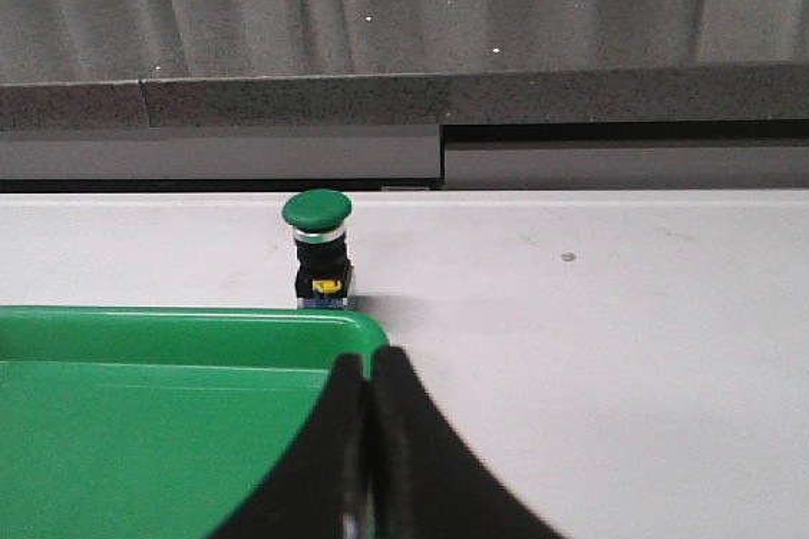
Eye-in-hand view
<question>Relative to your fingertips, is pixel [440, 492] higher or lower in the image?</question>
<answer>lower</answer>
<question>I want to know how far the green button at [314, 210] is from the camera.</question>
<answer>38.4 centimeters</answer>
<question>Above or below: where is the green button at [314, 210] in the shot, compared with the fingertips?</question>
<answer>above</answer>
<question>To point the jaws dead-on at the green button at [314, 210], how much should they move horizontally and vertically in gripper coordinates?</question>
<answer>3.1 centimeters to the left / 6.3 centimeters down</answer>
